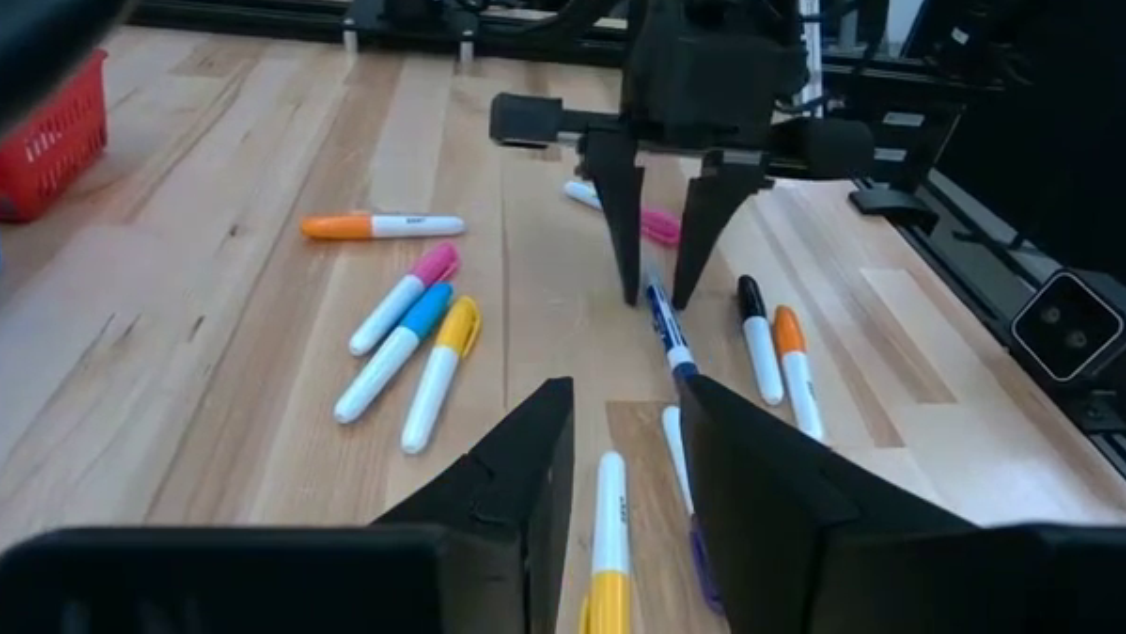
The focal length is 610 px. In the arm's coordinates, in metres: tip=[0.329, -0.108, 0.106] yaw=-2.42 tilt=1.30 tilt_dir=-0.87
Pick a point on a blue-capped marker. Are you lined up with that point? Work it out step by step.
Blue-capped marker: at (420, 320)
Spot straight below the gripper: below the image
Offset right in the image ≈ -0.075 m
Offset up in the image ≈ 0.142 m
Image right, in the arm's axes = (cos(yaw), sin(yaw)) = (cos(-2.42), sin(-2.42)) = (-0.751, -0.661)
Image up, in the arm's axes = (-sin(yaw), cos(yaw)) = (0.661, -0.751)
Move = offset right × image right + offset up × image up = -0.075 × (-0.751, -0.661) + 0.142 × (0.661, -0.751) = (0.150, -0.057) m
New position = tip + move = (0.329, -0.108) + (0.150, -0.057) = (0.479, -0.165) m
Length of the move = √(0.150² + (-0.057)²) = 0.160 m
Lined up (within 0.02 m)? 0.160 ≥ 0.02, so no
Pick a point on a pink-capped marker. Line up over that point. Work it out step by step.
Pink-capped marker: at (437, 264)
Spot straight below the gripper: below the image
Offset right in the image ≈ -0.075 m
Offset up in the image ≈ 0.187 m
Image right, in the arm's axes = (cos(yaw), sin(yaw)) = (cos(-2.42), sin(-2.42)) = (-0.751, -0.661)
Image up, in the arm's axes = (-sin(yaw), cos(yaw)) = (0.661, -0.751)
Move = offset right × image right + offset up × image up = -0.075 × (-0.751, -0.661) + 0.187 × (0.661, -0.751) = (0.180, -0.091) m
New position = tip + move = (0.329, -0.108) + (0.180, -0.091) = (0.509, -0.199) m
Length of the move = √(0.180² + (-0.091)²) = 0.202 m
Lined up before moving (within 0.02 m)? 0.202 ≥ 0.02, so no
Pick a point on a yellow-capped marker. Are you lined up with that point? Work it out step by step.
Yellow-capped marker: at (463, 322)
Spot straight below the gripper: below the image
Offset right in the image ≈ -0.055 m
Offset up in the image ≈ 0.145 m
Image right, in the arm's axes = (cos(yaw), sin(yaw)) = (cos(-2.42), sin(-2.42)) = (-0.751, -0.661)
Image up, in the arm's axes = (-sin(yaw), cos(yaw)) = (0.661, -0.751)
Move = offset right × image right + offset up × image up = -0.055 × (-0.751, -0.661) + 0.145 × (0.661, -0.751) = (0.137, -0.073) m
New position = tip + move = (0.329, -0.108) + (0.137, -0.073) = (0.466, -0.181) m
Length of the move = √(0.137² + (-0.073)²) = 0.155 m
Lined up (within 0.02 m)? 0.155 ≥ 0.02, so no
